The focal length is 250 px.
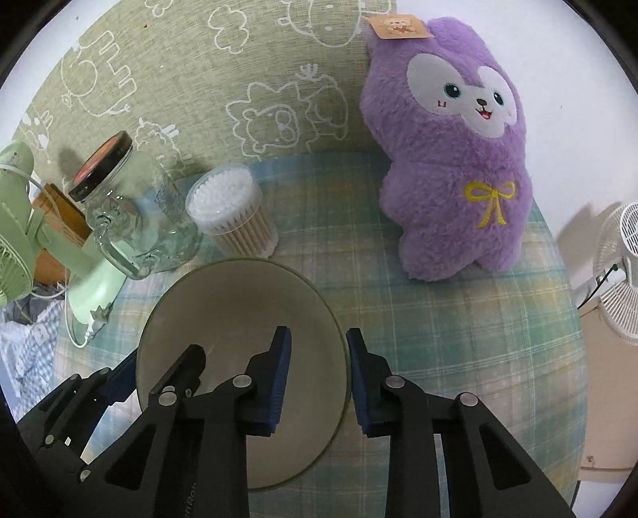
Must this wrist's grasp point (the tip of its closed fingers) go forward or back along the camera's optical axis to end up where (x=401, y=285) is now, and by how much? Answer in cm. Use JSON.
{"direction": "forward", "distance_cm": 5.7}

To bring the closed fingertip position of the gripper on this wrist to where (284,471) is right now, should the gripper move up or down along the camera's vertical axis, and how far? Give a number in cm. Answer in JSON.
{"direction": "down", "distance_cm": 5.4}

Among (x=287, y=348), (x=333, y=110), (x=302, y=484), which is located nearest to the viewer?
(x=287, y=348)

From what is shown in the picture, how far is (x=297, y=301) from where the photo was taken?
0.412ft

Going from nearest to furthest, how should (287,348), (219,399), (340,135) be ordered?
(219,399)
(287,348)
(340,135)

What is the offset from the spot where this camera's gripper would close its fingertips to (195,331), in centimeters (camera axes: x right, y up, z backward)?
(-8.0, -0.1, -1.3)

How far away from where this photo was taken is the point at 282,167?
262mm

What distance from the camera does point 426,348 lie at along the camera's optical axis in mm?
161

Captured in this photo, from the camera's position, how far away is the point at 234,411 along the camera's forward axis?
0.063 metres

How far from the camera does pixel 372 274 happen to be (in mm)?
194

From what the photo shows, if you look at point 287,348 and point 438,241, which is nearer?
point 287,348

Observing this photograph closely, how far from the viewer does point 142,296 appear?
224 millimetres

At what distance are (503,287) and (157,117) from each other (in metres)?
0.394

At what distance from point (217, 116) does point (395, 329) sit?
270mm

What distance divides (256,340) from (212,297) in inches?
1.53

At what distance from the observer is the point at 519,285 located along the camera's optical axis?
0.166 m

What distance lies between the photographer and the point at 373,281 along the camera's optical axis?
0.192m

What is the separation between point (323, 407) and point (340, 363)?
0.025 m

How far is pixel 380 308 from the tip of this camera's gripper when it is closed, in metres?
0.070

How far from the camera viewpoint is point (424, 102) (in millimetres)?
114

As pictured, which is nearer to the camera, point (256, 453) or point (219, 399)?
point (219, 399)

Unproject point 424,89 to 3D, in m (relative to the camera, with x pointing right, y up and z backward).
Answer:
(0.067, 0.114, -0.110)

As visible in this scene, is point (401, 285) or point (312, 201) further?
point (312, 201)

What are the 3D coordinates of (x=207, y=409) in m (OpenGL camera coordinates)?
(-0.034, -0.043, -0.063)

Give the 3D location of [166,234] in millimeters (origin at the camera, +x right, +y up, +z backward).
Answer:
(-138, 35, -193)

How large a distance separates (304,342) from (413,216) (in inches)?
4.32

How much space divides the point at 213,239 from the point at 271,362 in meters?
0.123
